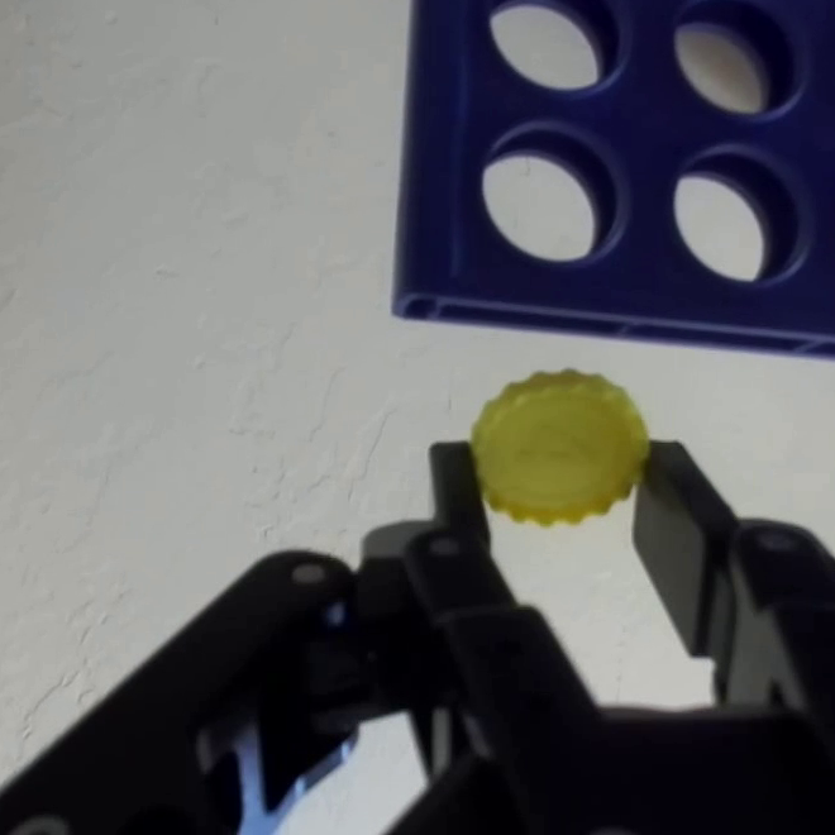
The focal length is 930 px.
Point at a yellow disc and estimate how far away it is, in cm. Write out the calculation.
Pixel: (559, 432)
Endpoints: (473, 455), (647, 440)
Size in pixels = sqrt((647 - 473)**2 + (455 - 440)**2) = 175 px
Physical size ~ 3.0 cm
Depth = focal length * physical size / size in pixels = 930 * 3.0 / 175 = 15.9 cm
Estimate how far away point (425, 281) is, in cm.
15.4
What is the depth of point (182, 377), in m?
0.292
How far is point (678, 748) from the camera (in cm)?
9.0
